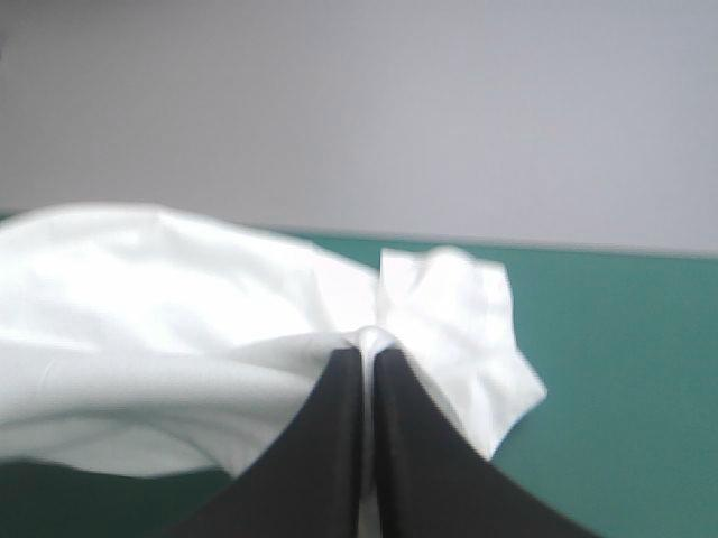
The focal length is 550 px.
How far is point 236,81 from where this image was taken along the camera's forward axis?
1.905ft

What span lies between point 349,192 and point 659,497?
0.32 meters

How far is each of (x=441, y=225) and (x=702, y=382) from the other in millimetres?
220

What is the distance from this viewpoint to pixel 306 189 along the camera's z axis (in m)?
0.50

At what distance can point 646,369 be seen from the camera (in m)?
0.40

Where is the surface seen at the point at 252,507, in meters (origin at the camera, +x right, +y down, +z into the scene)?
(-0.012, 0.031, 0.065)

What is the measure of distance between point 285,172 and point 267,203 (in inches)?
1.48

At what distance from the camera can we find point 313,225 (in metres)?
0.48

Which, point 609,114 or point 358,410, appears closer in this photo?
point 358,410

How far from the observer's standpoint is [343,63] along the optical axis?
0.59 meters

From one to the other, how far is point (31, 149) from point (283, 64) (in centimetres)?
26.0

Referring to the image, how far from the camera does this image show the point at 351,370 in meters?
0.10

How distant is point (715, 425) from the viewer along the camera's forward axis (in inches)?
14.75

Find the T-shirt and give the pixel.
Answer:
(167, 324)

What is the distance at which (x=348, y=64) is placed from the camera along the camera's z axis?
1.934ft

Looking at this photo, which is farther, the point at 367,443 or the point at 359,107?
the point at 359,107

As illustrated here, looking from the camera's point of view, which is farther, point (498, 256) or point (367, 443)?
point (498, 256)

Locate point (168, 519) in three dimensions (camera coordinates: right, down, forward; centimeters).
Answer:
(-11.8, 17.3, 35.0)
